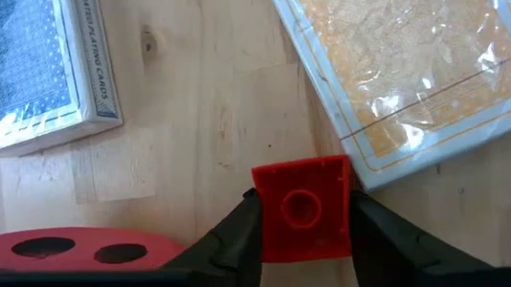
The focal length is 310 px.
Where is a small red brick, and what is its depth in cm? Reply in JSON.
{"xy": [300, 209], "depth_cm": 9.9}
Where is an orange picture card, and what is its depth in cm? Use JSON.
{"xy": [414, 71], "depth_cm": 9.0}
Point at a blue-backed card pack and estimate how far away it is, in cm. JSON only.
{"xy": [32, 56], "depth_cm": 11.9}
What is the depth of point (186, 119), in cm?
12.6
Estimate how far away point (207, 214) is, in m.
0.125
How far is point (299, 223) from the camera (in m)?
0.098
